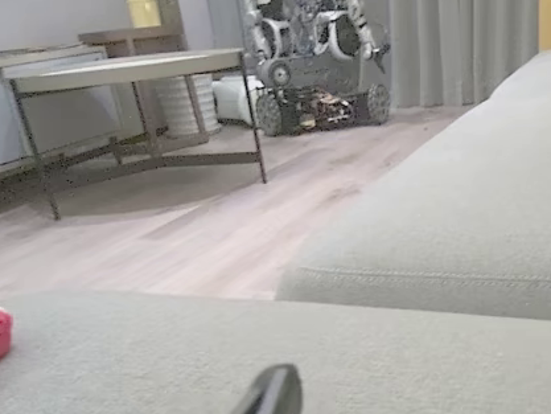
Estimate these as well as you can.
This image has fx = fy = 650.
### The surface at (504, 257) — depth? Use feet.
2.0

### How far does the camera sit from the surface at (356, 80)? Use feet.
11.6

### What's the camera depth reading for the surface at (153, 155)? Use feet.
10.1

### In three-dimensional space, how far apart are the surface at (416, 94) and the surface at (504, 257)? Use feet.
11.2

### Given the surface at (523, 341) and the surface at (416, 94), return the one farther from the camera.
surface at (416, 94)

